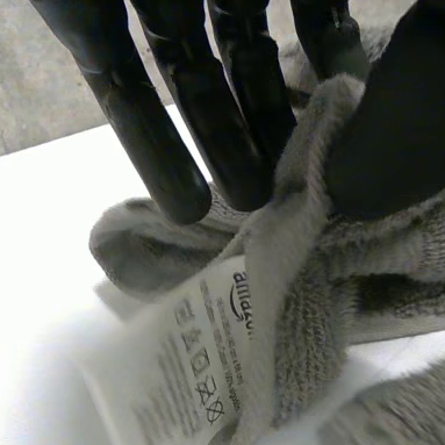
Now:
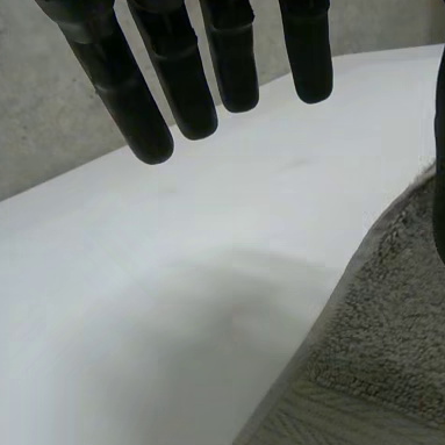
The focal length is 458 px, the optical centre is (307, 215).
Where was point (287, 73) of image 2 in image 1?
hidden
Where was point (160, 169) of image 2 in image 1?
hidden
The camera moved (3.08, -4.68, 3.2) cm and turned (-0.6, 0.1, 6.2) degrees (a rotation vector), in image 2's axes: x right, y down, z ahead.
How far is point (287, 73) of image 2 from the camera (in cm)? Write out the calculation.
In image 1: hidden, so can't triangulate
Depth by eye ≈ 81.5 cm
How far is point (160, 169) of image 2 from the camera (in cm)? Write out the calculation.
In image 1: hidden, so can't triangulate
Depth by eye ≈ 46.0 cm
